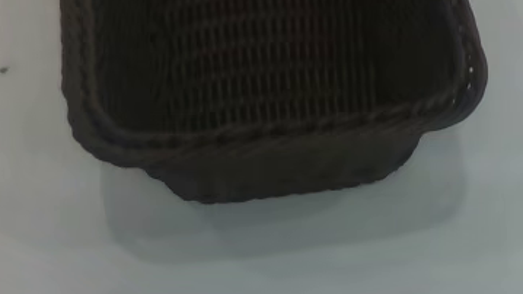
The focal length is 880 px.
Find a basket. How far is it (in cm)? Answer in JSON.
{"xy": [270, 34], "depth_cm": 54.3}
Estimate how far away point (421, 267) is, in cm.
48.1
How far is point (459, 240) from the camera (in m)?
0.491
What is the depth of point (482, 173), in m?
0.514
